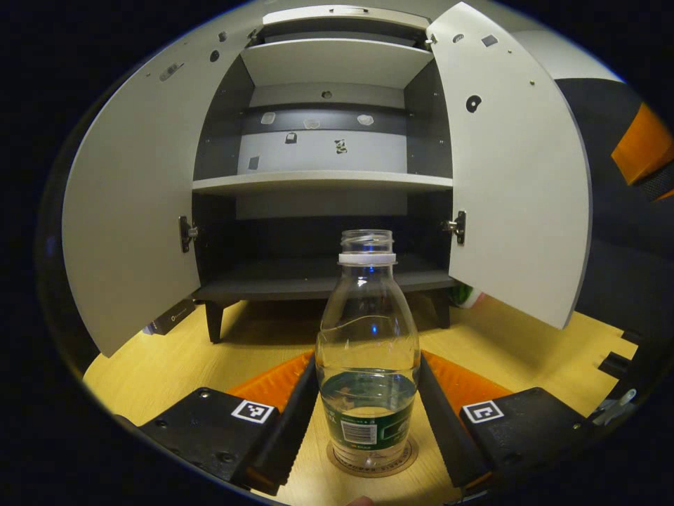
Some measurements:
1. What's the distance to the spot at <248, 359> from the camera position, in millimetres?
336mm
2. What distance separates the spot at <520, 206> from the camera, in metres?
0.203m
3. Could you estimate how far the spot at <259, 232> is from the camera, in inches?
23.0in
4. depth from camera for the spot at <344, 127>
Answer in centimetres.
57.1cm
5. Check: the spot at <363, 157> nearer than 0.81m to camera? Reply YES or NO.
YES
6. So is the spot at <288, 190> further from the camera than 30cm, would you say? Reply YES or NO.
YES
